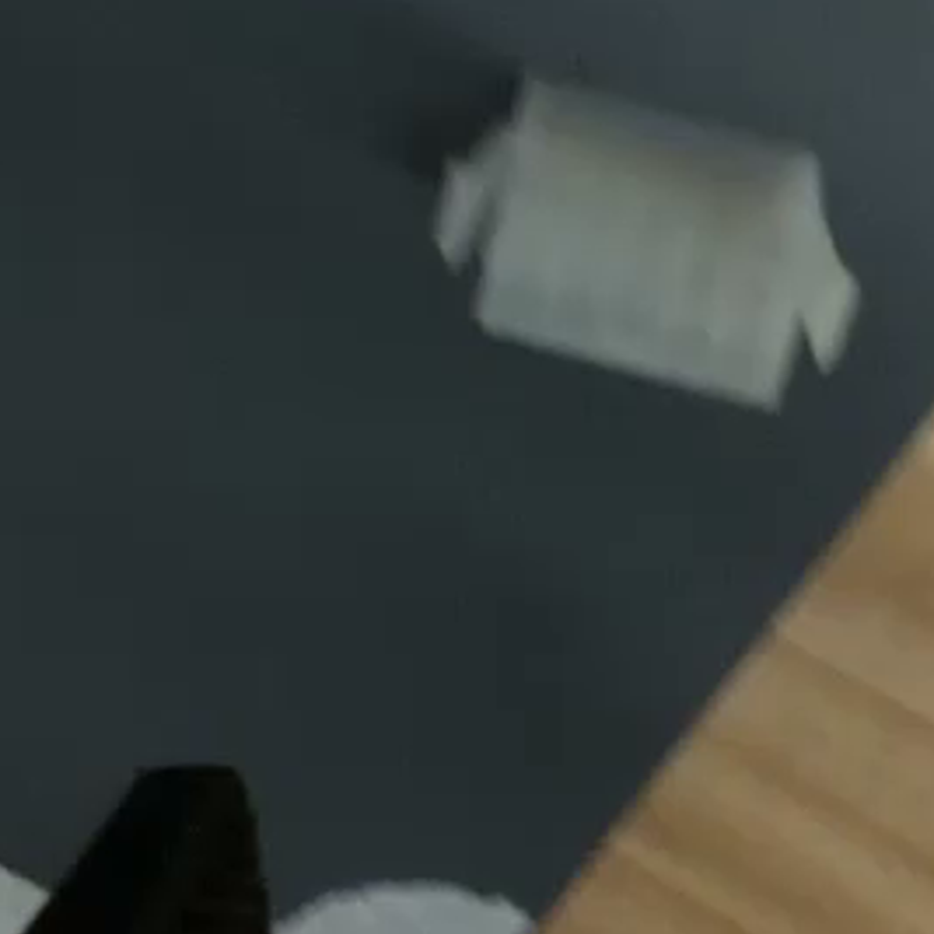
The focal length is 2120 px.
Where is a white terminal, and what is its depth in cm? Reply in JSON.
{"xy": [645, 239], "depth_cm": 16.3}
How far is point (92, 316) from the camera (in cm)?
18.6
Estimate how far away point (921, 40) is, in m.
0.173
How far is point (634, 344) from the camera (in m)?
0.160
